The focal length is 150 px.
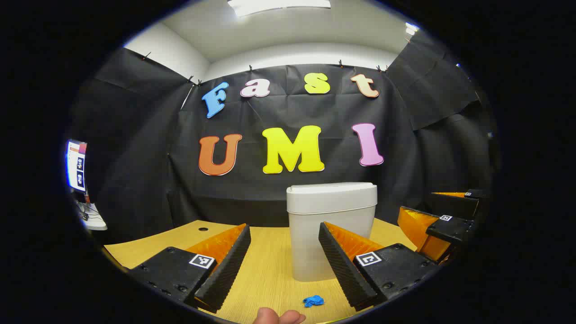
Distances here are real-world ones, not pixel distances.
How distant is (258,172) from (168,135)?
2.514 ft

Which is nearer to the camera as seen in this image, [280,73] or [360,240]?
[360,240]

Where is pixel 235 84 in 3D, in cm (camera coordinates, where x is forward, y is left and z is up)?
(95.4, 41.4, 75.4)

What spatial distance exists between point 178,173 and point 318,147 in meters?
0.966

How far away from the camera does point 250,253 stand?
0.430m

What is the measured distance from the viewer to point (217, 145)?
2.922ft

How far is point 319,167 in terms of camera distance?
85.1 centimetres

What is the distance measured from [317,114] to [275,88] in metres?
0.388

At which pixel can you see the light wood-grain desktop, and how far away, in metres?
(270, 269), 0.325 metres

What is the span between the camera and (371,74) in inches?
31.98

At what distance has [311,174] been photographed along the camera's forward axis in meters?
0.846

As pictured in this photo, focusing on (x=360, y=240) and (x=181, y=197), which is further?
(x=181, y=197)

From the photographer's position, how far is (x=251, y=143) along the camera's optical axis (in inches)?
35.07

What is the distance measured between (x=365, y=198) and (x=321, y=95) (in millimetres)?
970

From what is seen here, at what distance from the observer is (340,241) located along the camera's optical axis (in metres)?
0.098

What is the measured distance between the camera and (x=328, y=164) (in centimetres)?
86.1

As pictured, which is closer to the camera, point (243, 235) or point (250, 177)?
point (243, 235)

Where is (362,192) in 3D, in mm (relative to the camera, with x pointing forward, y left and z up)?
(237, -144, -58)
